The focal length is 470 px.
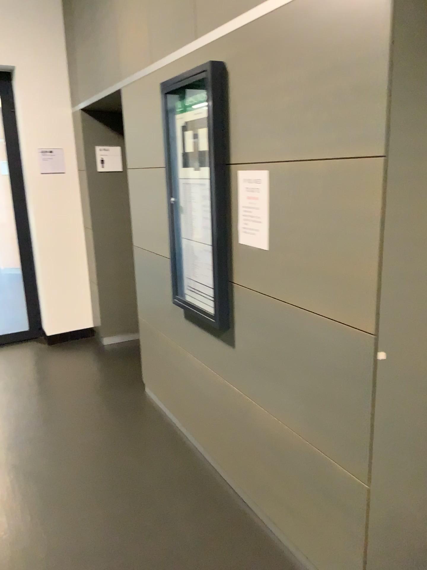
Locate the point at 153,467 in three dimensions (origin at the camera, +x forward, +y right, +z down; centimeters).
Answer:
(257, -32, 102)

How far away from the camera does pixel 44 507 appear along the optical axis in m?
2.29

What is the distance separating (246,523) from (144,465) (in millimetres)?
688

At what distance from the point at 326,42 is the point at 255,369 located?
1264 mm

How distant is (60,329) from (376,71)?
3.92m

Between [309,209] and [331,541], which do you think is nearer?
[309,209]

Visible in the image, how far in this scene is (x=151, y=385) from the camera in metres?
3.27

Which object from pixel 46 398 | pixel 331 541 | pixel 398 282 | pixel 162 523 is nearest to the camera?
pixel 398 282

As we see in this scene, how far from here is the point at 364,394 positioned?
57.4 inches

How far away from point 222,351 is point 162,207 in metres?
0.90

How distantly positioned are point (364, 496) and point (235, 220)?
1124 millimetres

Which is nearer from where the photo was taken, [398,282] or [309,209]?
[398,282]

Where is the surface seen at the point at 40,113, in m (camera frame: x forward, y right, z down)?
(4.17, -1.52, -1.45)

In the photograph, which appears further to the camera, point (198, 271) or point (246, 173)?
point (198, 271)

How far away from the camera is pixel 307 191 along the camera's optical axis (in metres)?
1.57

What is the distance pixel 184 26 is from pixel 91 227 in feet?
7.80

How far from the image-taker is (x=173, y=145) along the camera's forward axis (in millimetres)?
2477

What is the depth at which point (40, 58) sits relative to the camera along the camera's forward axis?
401cm

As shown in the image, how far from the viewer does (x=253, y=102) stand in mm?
1775

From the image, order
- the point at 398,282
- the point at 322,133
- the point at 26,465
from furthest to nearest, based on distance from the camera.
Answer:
the point at 26,465
the point at 322,133
the point at 398,282

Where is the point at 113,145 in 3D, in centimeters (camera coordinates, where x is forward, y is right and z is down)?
(393, -82, -111)

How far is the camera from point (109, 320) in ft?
14.8

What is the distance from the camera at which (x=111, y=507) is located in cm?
228
